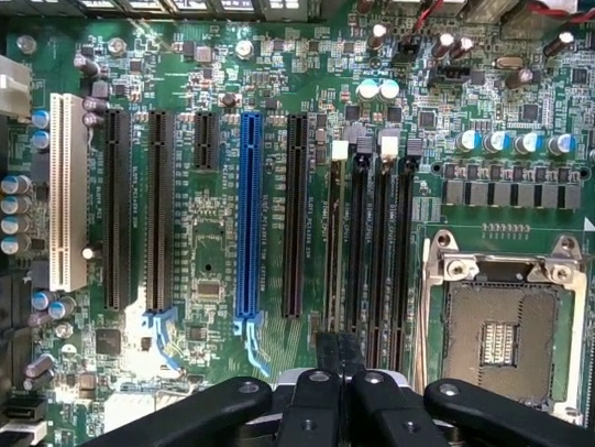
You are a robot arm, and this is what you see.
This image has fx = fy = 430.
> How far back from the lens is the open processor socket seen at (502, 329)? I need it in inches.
7.7 in
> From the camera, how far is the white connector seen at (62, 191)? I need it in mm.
186 mm
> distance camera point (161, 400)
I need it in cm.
20.1 cm
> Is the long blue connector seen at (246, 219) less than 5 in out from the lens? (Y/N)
N
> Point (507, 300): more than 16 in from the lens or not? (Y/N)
N
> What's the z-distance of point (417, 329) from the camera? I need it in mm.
196 mm
